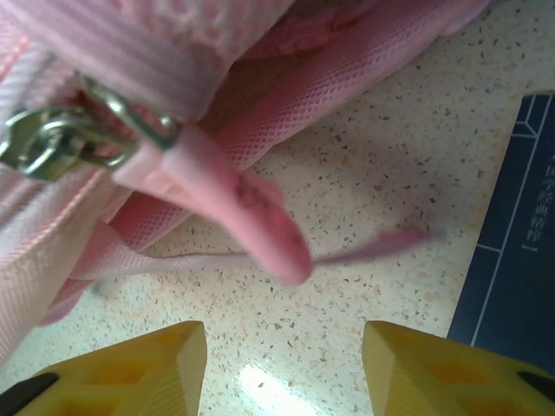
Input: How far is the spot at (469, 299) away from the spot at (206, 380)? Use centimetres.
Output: 16 centimetres
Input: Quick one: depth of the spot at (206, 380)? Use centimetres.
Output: 21 centimetres
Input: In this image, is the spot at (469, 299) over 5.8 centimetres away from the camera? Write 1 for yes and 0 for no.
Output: 1
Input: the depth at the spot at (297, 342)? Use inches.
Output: 7 inches
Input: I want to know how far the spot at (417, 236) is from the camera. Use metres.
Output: 0.16 metres
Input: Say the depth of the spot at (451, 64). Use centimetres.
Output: 17 centimetres
